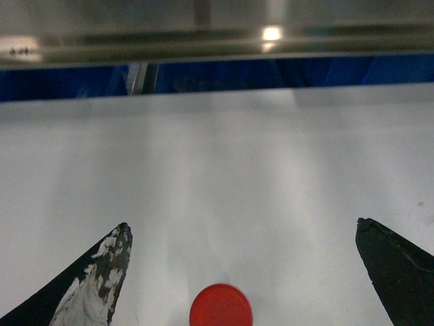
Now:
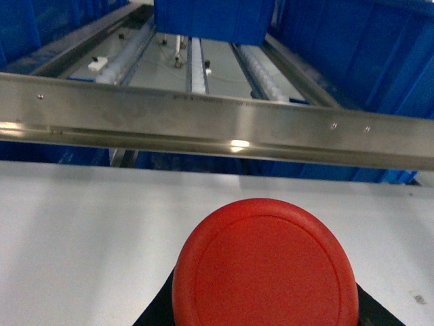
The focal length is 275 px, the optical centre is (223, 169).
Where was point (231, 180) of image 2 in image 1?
[282, 98]
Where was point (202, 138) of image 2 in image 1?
[236, 28]
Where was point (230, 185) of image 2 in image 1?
[281, 104]
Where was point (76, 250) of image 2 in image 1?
[81, 215]
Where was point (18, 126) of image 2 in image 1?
out of view
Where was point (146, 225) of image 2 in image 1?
[169, 172]
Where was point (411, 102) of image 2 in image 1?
out of view
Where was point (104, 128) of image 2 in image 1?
[79, 29]
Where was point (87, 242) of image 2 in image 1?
[93, 203]
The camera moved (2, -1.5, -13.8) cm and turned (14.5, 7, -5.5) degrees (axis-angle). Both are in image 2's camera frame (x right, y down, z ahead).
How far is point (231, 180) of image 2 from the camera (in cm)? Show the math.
Same point in image 1: (282, 98)
Lens distortion: small
With the camera's turn undone = (282, 98) rotated by (-14.5, -7, 5.5) degrees = (249, 174)
Parallax in x = 249 − 231 = 18 px
Pixels from centre = 249 − 223 = 26 px
Depth = (focal length × move right − pixels from centre × move ahead) / parallax = (275 × 2 − 26 × (-13.8)) / 18 = (550 − (-358.8)) / 18 = 908.8 / 18 = 50.5 cm
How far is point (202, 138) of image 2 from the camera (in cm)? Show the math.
Same point in image 1: (236, 28)
Lens distortion: small
With the camera's turn undone = (236, 28) rotated by (-14.5, -7, 5.5) degrees = (212, 107)
Parallax in y = 107 − 138 = -31 px
Pixels from centre = 107 − 169 = -62 px
Depth = (focal length × move down − pixels from centre × move ahead) / parallax = (275 × (-1.5) − (-62) × (-13.8)) / (-31) = (-412.5 − 855.6) / (-31) = -1268.1 / (-31) = 40.9 cm
